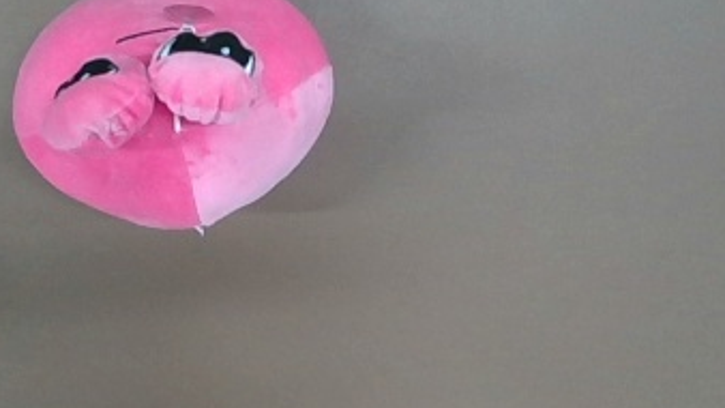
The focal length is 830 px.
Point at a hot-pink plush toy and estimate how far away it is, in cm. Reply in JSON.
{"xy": [172, 95], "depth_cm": 39.5}
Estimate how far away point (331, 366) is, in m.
0.61
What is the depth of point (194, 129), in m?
0.42
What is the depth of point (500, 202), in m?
0.59
